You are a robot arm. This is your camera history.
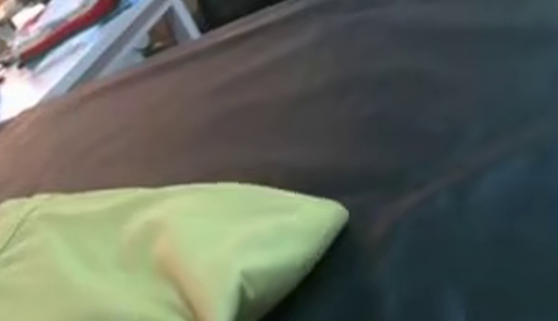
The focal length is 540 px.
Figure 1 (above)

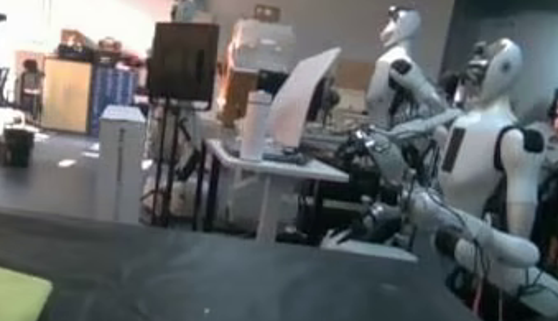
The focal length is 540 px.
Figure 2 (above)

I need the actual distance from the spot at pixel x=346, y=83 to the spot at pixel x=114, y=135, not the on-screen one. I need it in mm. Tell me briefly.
Somewhere around 7015 millimeters.

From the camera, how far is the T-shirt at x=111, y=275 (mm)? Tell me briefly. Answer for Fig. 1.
It's 276 millimeters away.

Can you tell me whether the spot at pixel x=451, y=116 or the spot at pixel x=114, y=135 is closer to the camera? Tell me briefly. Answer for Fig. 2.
the spot at pixel x=114, y=135

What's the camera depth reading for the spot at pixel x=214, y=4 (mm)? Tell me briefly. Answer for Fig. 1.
1973 millimeters or so.

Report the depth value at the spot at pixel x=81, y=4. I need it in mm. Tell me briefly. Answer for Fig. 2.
Depth: 7322 millimeters.

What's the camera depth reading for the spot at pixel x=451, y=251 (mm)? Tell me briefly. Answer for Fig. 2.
I'd say 2095 millimeters.

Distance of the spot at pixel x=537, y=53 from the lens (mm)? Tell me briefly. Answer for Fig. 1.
About 318 millimeters.

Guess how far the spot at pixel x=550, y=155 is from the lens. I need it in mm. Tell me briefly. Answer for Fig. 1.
Its depth is about 252 millimeters.

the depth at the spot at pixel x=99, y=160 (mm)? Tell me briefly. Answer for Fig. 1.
It's 500 millimeters away.

